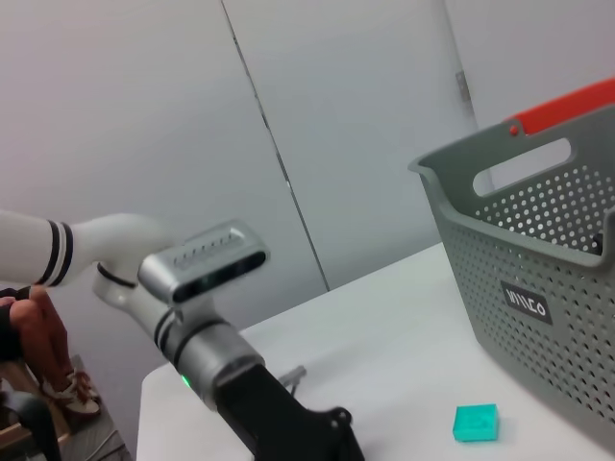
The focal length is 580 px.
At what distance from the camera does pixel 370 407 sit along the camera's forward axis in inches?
22.18

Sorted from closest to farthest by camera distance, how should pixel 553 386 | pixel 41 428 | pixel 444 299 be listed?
1. pixel 553 386
2. pixel 444 299
3. pixel 41 428

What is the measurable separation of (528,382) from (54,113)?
705 mm

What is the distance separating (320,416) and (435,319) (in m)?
0.266

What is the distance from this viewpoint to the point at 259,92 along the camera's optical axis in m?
0.860

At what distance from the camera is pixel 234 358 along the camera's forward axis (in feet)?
1.627

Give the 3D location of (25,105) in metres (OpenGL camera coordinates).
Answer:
(-0.401, 0.178, -0.818)

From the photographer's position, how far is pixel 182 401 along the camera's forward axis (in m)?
0.717

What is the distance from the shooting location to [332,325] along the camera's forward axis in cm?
76.3

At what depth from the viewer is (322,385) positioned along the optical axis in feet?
2.073

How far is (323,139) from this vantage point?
893mm

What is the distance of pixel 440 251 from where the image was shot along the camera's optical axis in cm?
87.5

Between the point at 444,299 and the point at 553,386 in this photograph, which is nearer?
the point at 553,386

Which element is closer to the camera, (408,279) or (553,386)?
(553,386)

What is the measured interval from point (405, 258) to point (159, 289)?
48.7 cm

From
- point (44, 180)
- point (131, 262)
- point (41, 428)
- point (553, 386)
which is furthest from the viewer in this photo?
point (41, 428)

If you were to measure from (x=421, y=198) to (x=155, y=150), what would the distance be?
1.378 feet

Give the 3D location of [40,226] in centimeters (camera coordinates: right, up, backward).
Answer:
(-24.1, 0.6, -52.0)

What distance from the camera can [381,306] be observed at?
0.765 m

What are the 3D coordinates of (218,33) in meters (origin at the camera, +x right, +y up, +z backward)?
(-0.134, 0.283, -0.828)

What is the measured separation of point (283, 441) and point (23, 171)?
0.614 m

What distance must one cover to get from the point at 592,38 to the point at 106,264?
0.558 metres

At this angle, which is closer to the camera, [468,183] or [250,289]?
[468,183]
